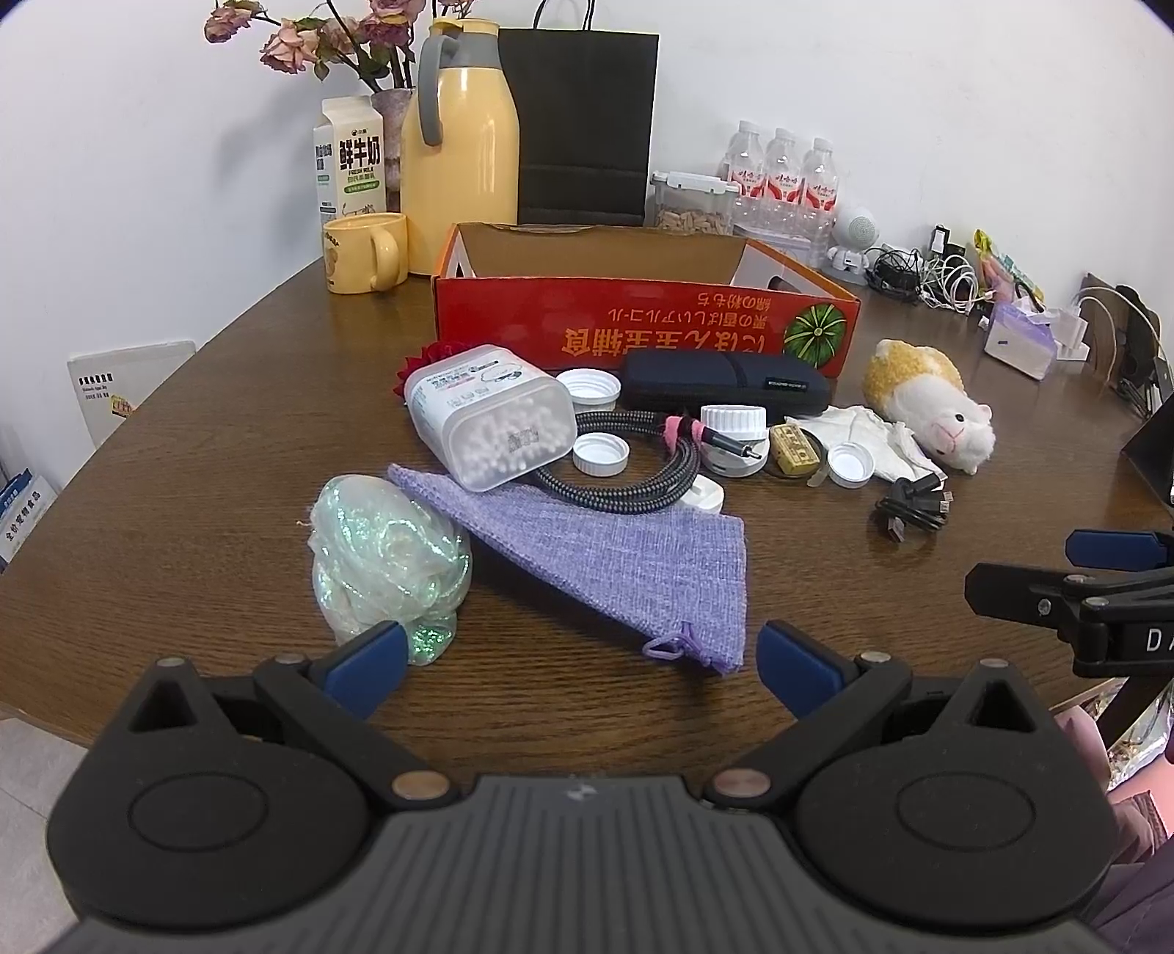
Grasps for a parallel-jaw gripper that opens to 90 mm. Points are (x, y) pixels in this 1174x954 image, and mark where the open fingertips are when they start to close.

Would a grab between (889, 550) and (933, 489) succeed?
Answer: Yes

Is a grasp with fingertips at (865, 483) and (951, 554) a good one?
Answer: No

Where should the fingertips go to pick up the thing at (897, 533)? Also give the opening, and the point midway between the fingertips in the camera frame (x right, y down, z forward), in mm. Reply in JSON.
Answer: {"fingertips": [[882, 485], [949, 540]], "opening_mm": 55, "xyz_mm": [190, 12, 274]}

